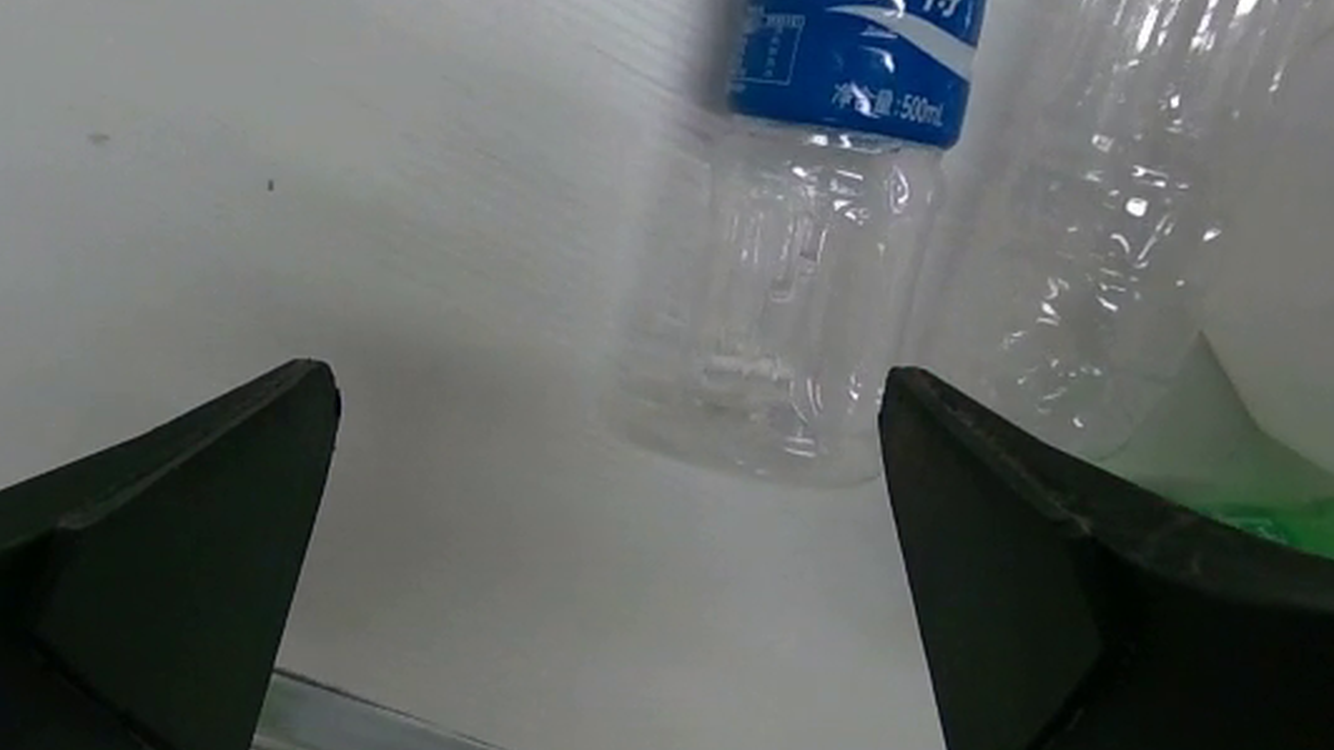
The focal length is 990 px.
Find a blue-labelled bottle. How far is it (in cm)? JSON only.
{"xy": [846, 116], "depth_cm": 24.1}
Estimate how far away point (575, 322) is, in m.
0.30
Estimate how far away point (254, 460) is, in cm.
12.2
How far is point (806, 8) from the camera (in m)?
0.24
